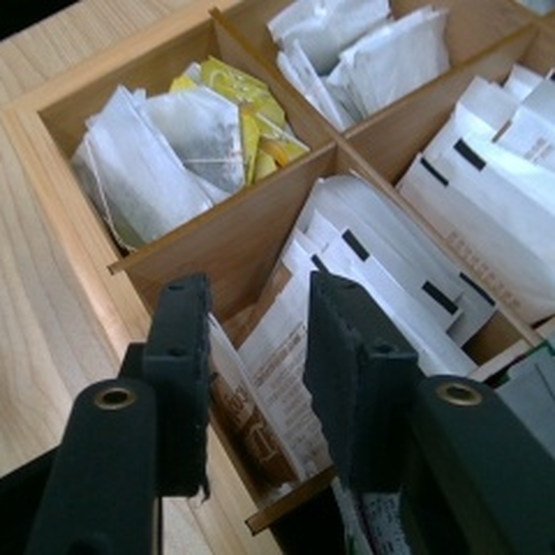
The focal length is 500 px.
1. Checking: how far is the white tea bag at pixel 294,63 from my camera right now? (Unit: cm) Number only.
15.8
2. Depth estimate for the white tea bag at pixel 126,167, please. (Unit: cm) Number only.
15.4
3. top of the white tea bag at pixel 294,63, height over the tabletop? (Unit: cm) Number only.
7.2
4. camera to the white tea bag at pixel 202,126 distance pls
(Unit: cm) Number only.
15.7
